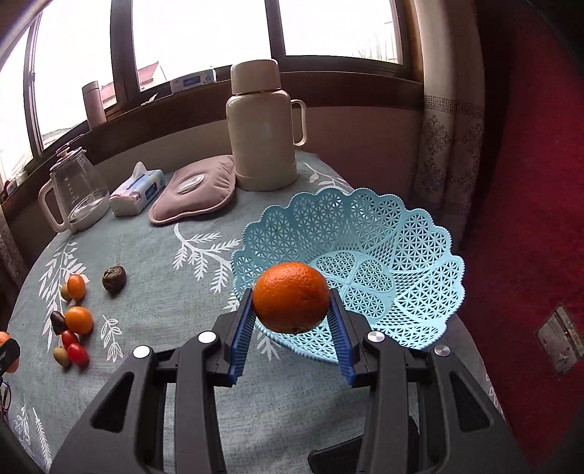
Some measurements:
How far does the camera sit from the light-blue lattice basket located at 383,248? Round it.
25 centimeters
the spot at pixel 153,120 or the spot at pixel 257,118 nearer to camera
the spot at pixel 257,118
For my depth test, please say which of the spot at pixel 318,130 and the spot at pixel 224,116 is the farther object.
the spot at pixel 318,130
